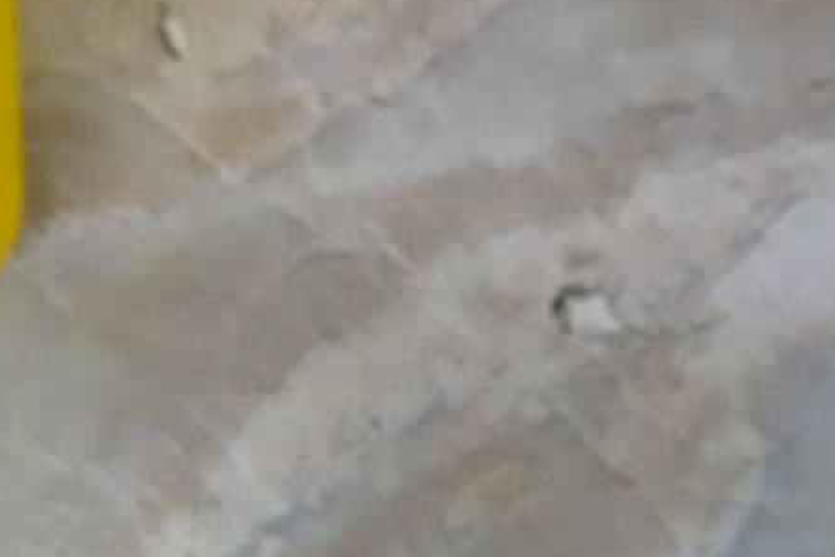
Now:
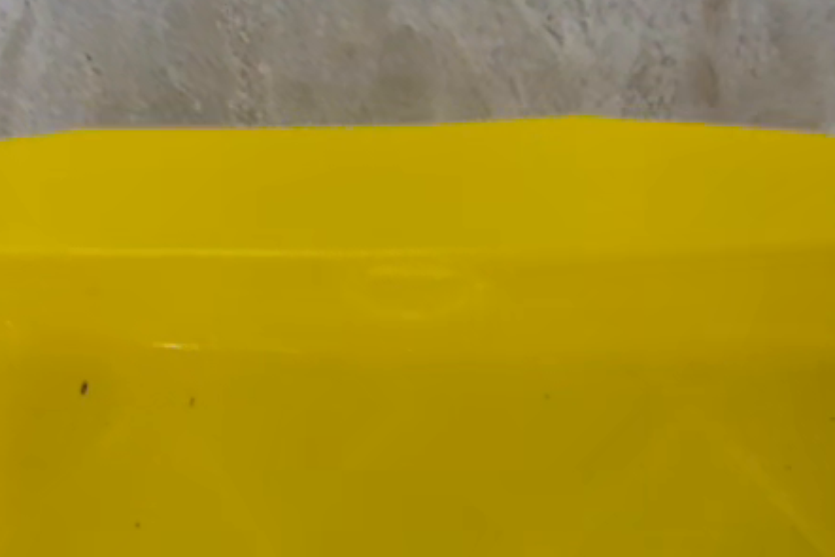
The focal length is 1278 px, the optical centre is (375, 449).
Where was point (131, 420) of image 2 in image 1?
out of view
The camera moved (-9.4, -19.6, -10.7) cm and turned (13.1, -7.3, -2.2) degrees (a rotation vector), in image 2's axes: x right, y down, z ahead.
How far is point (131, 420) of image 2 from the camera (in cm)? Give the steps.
In image 1: out of view, so can't triangulate
Depth ~ 23.5 cm
